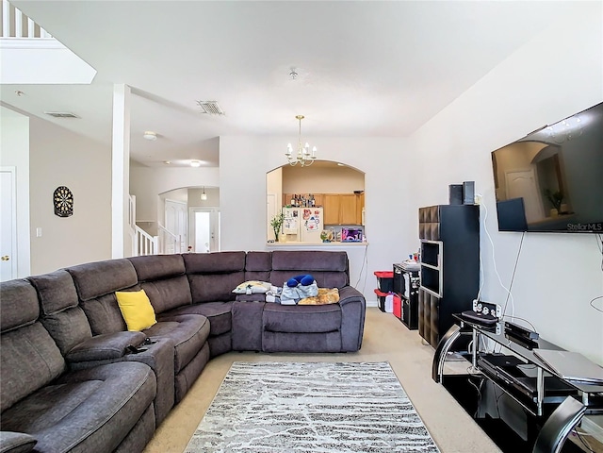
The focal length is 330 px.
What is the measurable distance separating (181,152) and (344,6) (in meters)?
5.20

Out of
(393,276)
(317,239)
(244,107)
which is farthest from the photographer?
(317,239)

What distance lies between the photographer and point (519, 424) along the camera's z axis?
84.4 inches

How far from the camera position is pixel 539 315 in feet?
8.30

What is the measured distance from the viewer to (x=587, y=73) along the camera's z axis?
6.95 ft

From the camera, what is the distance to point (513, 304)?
9.36ft

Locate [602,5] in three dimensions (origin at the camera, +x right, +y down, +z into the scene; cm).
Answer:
(187, -137, 204)

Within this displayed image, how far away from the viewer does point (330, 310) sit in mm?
3488

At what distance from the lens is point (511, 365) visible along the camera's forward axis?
7.39 feet

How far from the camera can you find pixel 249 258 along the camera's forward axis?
4320 millimetres

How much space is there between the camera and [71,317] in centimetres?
219

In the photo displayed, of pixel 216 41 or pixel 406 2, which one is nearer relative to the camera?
pixel 406 2

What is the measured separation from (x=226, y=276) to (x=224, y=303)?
1.39 ft

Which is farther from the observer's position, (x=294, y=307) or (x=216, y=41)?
(x=294, y=307)

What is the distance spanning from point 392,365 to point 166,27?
11.5 ft

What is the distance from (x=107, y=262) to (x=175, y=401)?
4.21 feet

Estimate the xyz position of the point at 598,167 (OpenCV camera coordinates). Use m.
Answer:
(1.62, -0.32, 1.79)

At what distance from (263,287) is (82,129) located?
4099 mm

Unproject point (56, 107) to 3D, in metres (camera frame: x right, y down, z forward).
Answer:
(-3.21, -1.56, 4.30)

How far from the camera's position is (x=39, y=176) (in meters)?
4.86

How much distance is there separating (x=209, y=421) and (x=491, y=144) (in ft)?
11.1

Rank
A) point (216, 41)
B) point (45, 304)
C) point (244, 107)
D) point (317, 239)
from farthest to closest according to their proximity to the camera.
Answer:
point (317, 239) > point (244, 107) > point (216, 41) > point (45, 304)

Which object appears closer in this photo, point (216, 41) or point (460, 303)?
point (216, 41)
